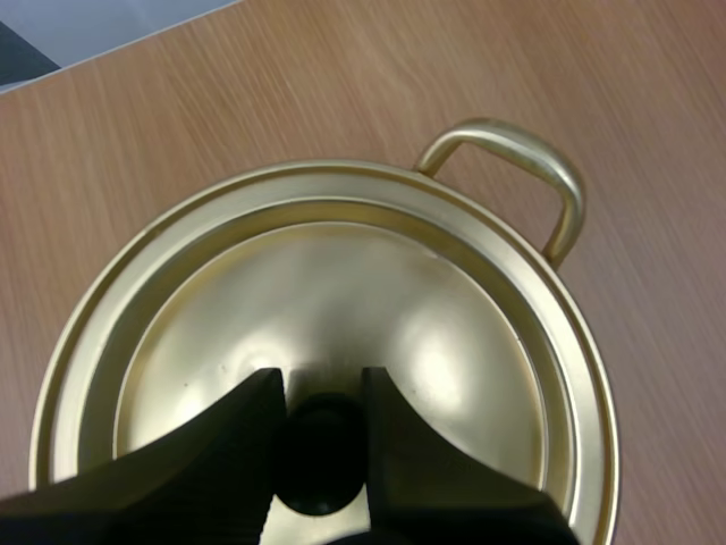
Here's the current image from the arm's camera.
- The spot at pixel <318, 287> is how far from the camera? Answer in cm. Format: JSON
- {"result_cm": 14.5}
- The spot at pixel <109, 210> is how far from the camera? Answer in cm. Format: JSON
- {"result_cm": 22.6}
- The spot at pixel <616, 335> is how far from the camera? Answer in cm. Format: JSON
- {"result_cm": 20.0}
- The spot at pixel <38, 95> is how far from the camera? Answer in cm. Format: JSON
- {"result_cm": 23.9}
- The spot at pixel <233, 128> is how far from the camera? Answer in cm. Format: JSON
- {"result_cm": 22.9}
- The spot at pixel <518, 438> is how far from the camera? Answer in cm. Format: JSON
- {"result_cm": 14.0}
